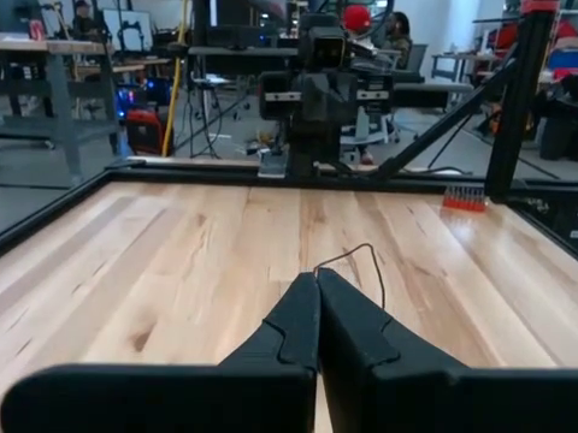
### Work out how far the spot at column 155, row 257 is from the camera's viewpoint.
48.2 centimetres

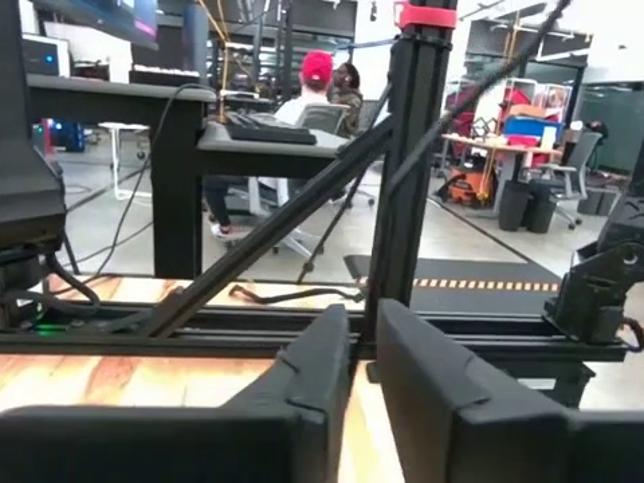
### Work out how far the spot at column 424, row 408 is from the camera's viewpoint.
7.6 centimetres

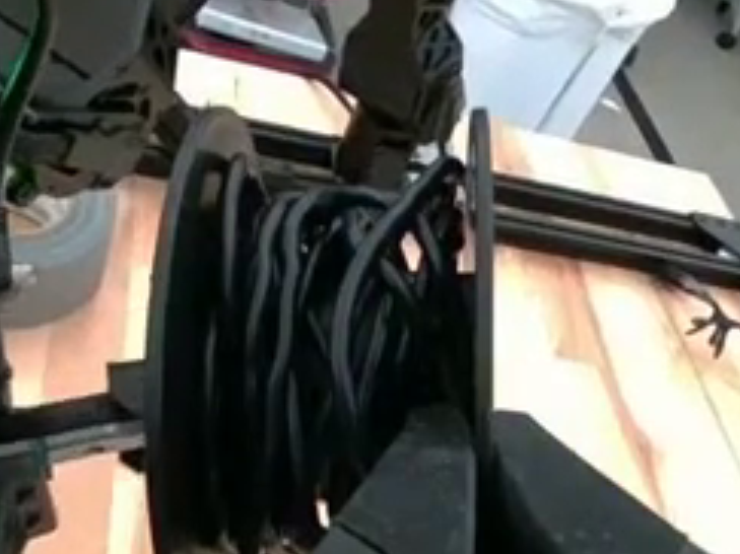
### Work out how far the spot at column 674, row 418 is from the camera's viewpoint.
72.0 centimetres

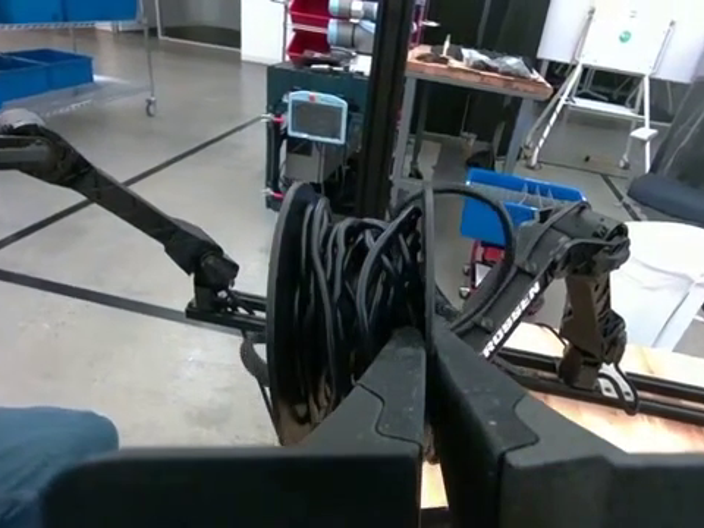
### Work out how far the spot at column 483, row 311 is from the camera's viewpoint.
39.7 centimetres

